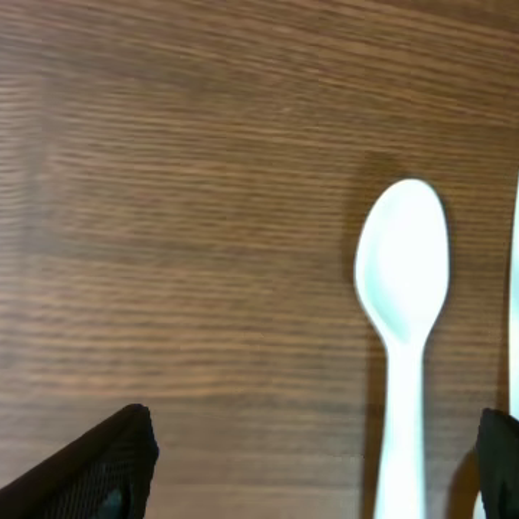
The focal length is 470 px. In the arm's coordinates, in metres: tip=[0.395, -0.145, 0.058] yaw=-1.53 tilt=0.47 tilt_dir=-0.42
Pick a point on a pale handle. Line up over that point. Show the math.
Pale handle: pixel (400, 489)
Spot straight below the gripper: (271, 356)
Error right in the picture ≈ 0.044 m
Error up in the picture ≈ -0.046 m
Picture right, in the arm's axes = (cos(yaw), sin(yaw)) = (cos(-1.53), sin(-1.53)) = (0.041, -0.999)
Picture up, in the arm's axes = (-sin(yaw), cos(yaw)) = (0.999, 0.041)
Move = error right × picture right + error up × picture up = 0.044 × (0.041, -0.999) + (-0.046) × (0.999, 0.041) = (-0.044, -0.046) m
Goal = tip + move = (0.395, -0.145) + (-0.044, -0.046) = (0.351, -0.191) m
Distance to move = √((-0.044)² + (-0.046)²) = 0.064 m
Already lined up (within 0.02 m)? 0.064 ≥ 0.02, so no
